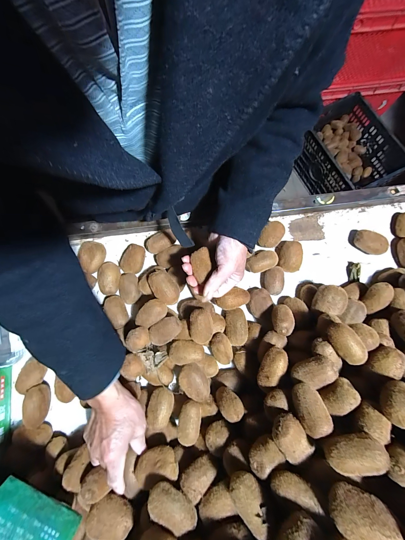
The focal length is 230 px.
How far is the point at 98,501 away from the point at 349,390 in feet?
1.304

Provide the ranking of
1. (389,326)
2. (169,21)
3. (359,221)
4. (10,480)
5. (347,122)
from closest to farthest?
(169,21) → (10,480) → (389,326) → (359,221) → (347,122)

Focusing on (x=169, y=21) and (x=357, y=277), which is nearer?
(x=169, y=21)

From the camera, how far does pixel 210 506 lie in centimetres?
31.5

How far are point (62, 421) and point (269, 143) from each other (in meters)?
0.623

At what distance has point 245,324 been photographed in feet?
1.469

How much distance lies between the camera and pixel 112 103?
19.8 centimetres

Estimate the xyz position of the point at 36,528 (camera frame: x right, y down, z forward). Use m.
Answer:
(-0.211, 0.327, 0.288)

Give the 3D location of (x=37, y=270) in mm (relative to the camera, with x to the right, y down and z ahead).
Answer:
(-195, 0, 268)

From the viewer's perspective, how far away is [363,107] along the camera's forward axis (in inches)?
49.31

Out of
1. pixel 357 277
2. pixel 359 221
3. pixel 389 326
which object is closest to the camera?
pixel 389 326

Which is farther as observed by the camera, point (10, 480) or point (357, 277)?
point (357, 277)

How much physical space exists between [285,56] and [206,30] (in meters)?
0.061

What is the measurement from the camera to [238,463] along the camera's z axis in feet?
1.053

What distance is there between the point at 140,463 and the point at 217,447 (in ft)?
0.410

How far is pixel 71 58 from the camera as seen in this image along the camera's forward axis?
157 millimetres

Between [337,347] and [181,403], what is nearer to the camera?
[337,347]

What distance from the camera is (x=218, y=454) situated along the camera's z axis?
35.1cm

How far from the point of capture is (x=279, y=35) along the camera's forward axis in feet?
0.501

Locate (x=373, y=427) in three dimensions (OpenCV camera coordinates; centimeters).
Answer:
(21.0, 19.4, 27.9)

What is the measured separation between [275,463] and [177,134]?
15.73 inches

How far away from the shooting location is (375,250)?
18.87 inches

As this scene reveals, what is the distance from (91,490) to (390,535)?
0.366m
